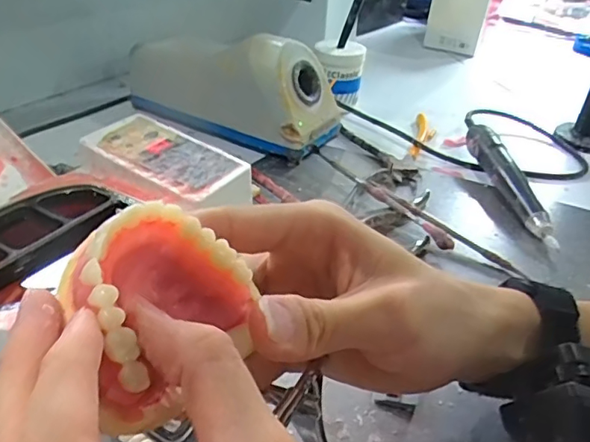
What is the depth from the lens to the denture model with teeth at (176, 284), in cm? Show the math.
Edges: (114, 215), (182, 413)
True size across the view ≈ 6.3 cm
Size in pixels = √((182 − 114)² + (413 − 215)²) = 209 px
Focal length ≈ 530 px
Depth = focal length × true size / size in pixels = 530 × 6.3 / 209 = 16.0 cm
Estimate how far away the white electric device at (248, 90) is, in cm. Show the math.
Edges: (131, 52), (341, 114)
True size across the view ≈ 21.9 cm
Size in pixels = √((341 − 131)² + (114 − 52)²) = 219 px
Depth = focal length × true size / size in pixels = 530 × 21.9 / 219 = 53.0 cm
